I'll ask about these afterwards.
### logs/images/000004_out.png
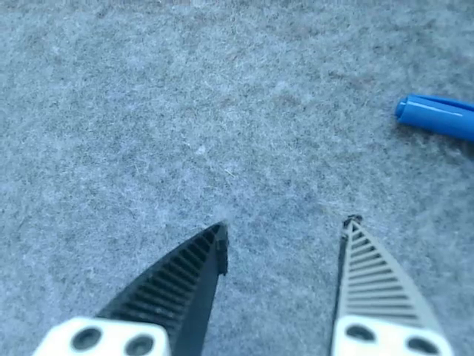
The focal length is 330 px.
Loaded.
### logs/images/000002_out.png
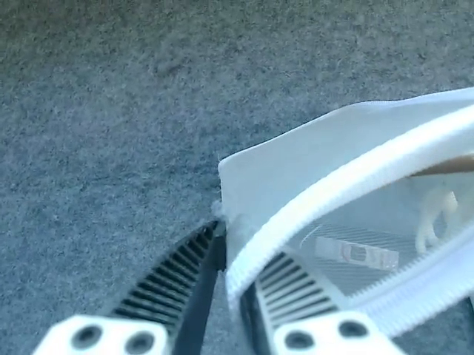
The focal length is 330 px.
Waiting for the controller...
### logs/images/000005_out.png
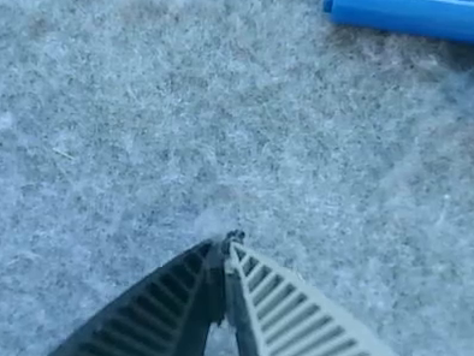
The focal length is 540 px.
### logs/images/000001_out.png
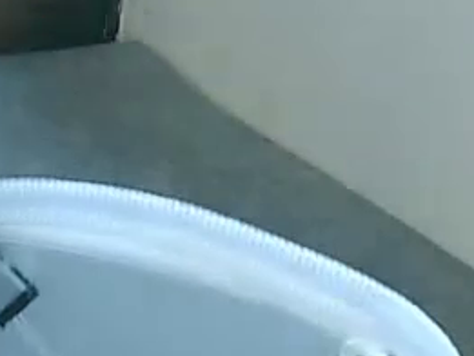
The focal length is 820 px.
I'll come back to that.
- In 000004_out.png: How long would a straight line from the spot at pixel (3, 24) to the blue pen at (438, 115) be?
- ~25.9 centimetres.
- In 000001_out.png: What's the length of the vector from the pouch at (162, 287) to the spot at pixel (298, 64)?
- ~48.8 centimetres.
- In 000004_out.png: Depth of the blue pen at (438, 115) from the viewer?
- ~13.7 centimetres.
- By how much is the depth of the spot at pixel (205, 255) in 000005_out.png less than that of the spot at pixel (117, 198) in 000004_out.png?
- 4.9 centimetres.
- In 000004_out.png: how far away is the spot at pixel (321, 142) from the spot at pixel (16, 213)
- ~17.2 centimetres.
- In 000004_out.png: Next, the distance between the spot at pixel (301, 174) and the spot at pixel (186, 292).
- ~8.3 centimetres.
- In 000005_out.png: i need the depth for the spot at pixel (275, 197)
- ~13.8 centimetres.
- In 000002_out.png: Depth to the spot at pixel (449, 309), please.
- ~24.7 centimetres.
